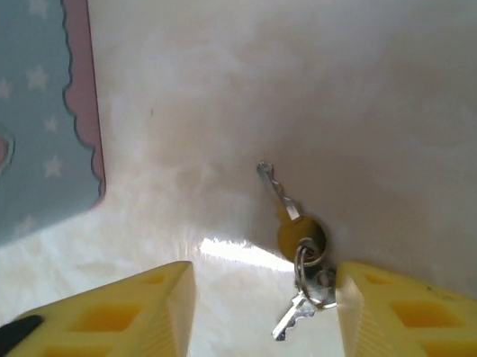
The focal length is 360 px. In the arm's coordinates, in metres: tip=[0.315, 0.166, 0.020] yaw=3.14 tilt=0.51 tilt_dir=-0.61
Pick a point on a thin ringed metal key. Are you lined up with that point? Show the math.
Thin ringed metal key: at (298, 236)
Going straight down, the gripper lands at: (279, 262)
Error right in the picture ≈ 0.005 m
Error up in the picture ≈ 0.010 m
Picture right, in the arm's axes = (cos(yaw), sin(yaw)) = (cos(3.14), sin(3.14)) = (-1.000, 0.002)
Picture up, in the arm's axes = (-sin(yaw), cos(yaw)) = (-0.002, -1.000)
Move = error right × picture right + error up × picture up = 0.005 × (-1.000, 0.002) + 0.010 × (-0.002, -1.000) = (-0.005, -0.010) m
New position = tip + move = (0.315, 0.166) + (-0.005, -0.010) = (0.310, 0.156) m
Distance to move = √((-0.005)² + (-0.010)²) = 0.011 m
Lined up (within 0.02 m)? 0.011 < 0.02, so yes
